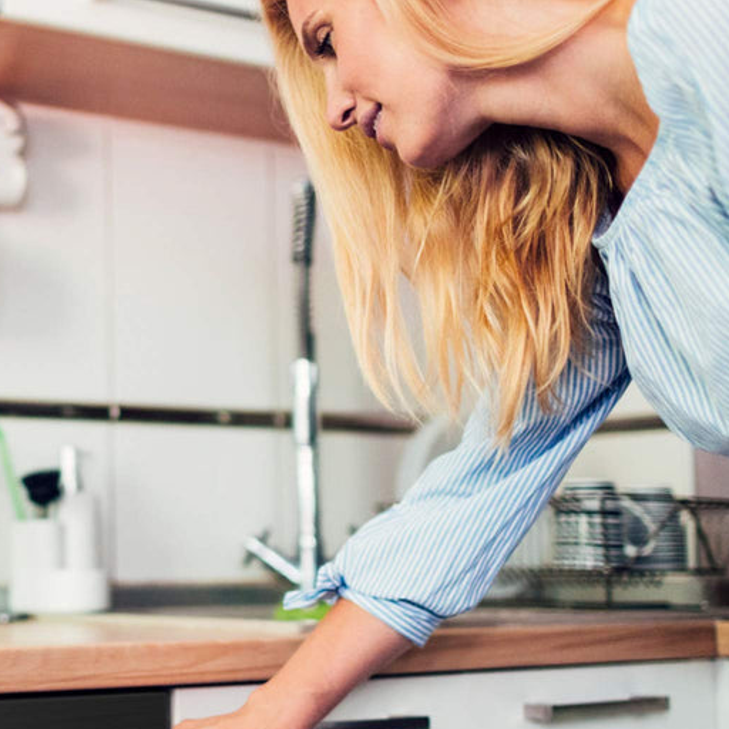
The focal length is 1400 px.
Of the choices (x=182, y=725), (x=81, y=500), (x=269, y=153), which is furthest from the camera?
(x=269, y=153)

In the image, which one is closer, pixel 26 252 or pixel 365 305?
pixel 365 305

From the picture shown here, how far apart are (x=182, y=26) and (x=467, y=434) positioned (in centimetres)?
59

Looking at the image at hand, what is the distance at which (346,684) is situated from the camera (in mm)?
1093

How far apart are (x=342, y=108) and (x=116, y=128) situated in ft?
2.50

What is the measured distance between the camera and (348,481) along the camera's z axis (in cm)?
189

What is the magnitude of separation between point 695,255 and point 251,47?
0.81 meters

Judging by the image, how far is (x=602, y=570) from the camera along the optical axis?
1.64 m

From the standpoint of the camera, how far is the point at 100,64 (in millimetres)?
1557

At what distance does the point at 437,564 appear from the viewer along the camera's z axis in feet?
3.75

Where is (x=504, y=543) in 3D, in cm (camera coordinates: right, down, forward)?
(12, 15, 117)

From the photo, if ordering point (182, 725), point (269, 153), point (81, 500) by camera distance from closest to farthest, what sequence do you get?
point (182, 725) < point (81, 500) < point (269, 153)

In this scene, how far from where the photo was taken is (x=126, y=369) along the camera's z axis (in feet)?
5.65

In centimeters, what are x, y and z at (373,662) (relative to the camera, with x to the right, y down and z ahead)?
(1, 24, 112)

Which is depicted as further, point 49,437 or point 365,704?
point 49,437

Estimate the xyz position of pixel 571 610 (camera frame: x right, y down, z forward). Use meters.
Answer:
(0.25, 0.29, 1.67)

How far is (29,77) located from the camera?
1.59 m

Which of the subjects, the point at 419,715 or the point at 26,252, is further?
the point at 26,252

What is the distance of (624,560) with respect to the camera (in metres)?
1.66

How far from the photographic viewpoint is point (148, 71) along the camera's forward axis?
1.59 m

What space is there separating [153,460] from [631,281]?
2.99ft

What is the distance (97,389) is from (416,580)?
0.69 meters

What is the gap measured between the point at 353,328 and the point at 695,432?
34cm
